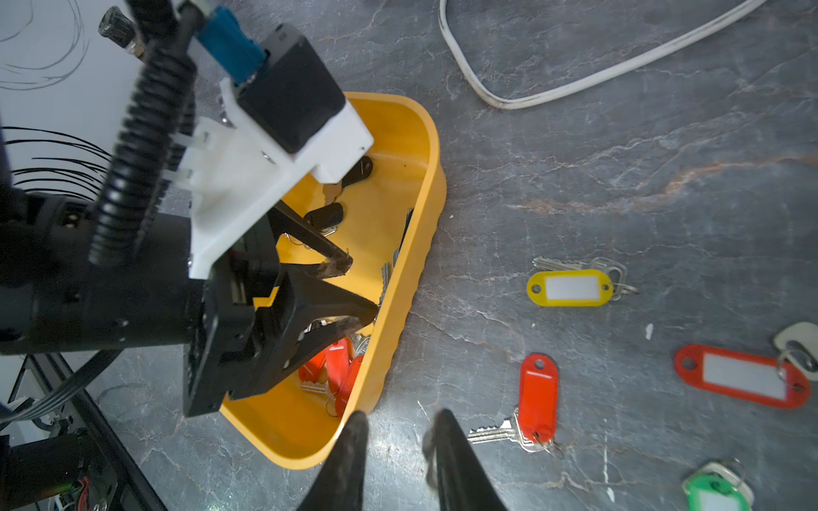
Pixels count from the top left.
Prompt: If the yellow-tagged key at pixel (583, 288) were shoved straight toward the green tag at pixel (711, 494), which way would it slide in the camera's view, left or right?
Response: right

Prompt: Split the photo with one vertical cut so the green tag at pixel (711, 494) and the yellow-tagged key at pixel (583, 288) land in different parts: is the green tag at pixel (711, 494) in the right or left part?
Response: right

